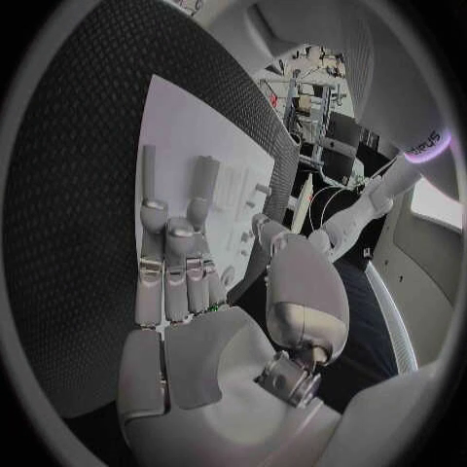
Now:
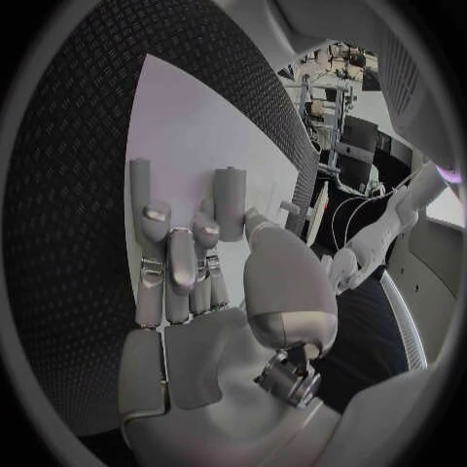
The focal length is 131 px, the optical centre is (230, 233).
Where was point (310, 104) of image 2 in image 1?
[298, 99]
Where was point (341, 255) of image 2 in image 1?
[315, 235]
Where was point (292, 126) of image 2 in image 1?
[269, 122]
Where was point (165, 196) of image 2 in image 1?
[163, 174]
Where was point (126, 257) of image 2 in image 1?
[132, 219]
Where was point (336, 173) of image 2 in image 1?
[319, 166]
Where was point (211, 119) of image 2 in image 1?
[196, 120]
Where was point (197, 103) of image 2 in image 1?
[186, 109]
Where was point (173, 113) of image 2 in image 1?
[169, 117]
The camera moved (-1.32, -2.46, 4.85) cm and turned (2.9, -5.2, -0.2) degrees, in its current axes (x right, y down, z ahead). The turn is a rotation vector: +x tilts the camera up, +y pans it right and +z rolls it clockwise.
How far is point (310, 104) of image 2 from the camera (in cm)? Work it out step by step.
Match in image 1: (298, 99)
Lens distortion: too large to triangulate
Depth ≈ 89.5 cm
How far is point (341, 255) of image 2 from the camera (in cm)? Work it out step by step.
Match in image 1: (315, 235)
Lens distortion: too large to triangulate
Depth ≈ 29.5 cm
